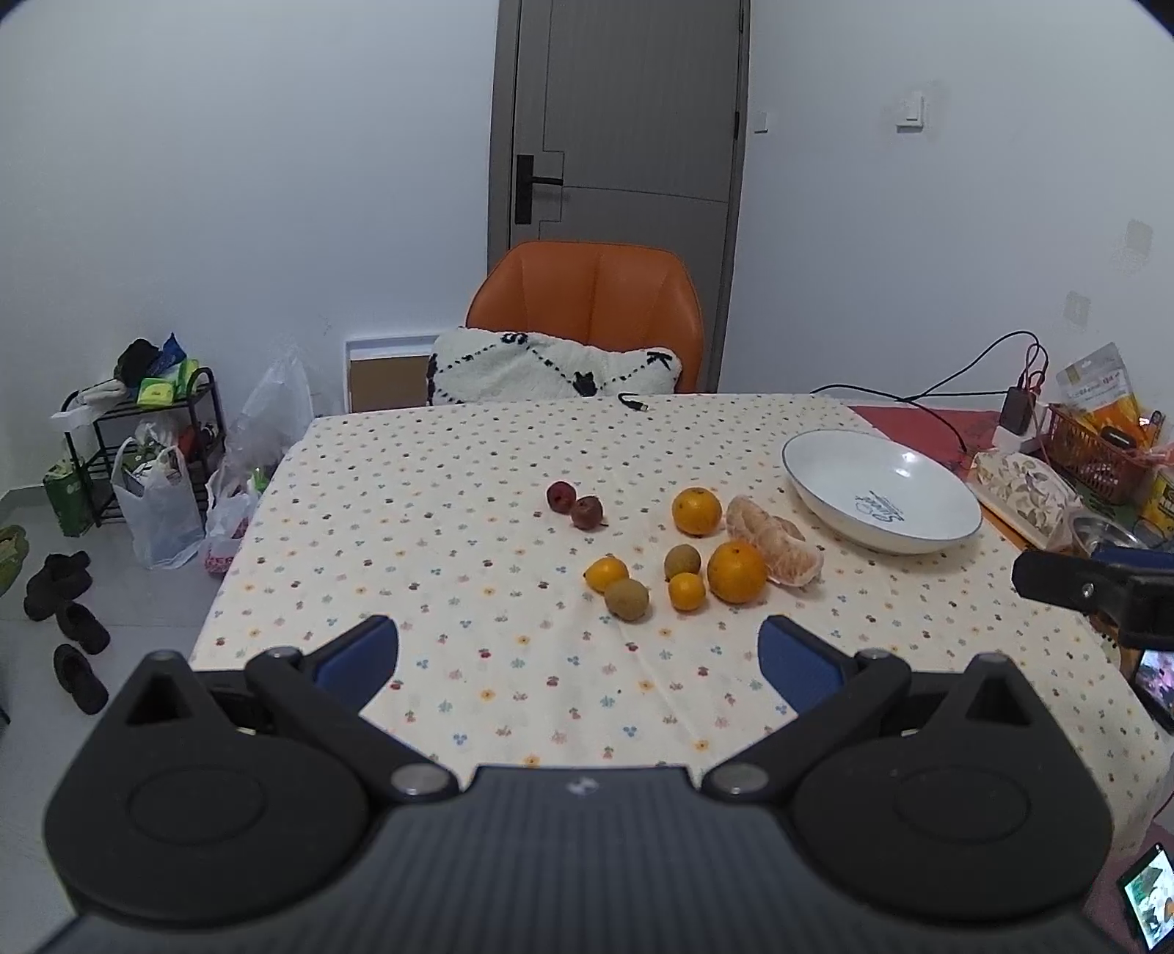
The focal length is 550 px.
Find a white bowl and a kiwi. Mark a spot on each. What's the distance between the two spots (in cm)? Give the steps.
White bowl: at (878, 492), depth ≈ 50.5 cm
Kiwi: at (625, 597), depth ≈ 34.5 cm
Gap across the image ≈ 28.7 cm
Depth gap = 50.5 - 34.5 = 16.0 cm
Distance = √(gap across the image² + depth gap²) = √(28.7² + 16.0²) = 32.9 cm
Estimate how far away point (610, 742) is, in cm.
26.6
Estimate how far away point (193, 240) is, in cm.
136.9
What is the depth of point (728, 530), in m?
0.414
